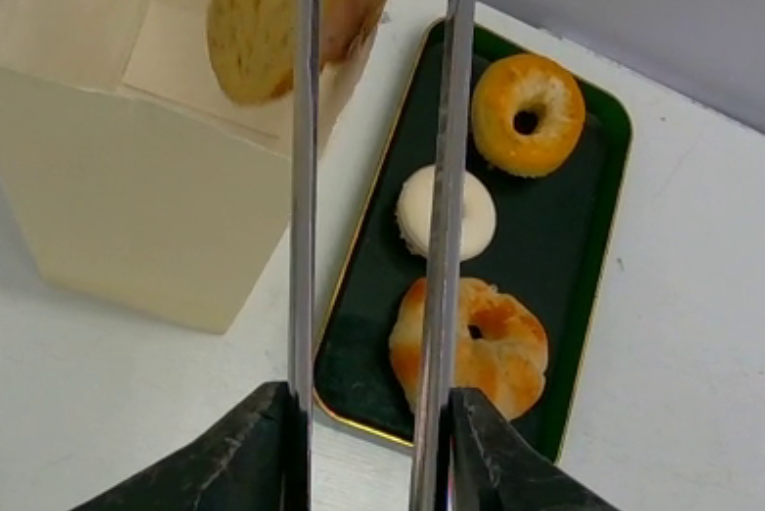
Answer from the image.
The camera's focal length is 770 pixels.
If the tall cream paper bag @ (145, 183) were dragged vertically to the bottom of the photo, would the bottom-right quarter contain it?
no

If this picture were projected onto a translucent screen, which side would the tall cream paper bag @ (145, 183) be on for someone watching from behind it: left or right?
right

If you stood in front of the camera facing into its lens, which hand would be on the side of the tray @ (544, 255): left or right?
left

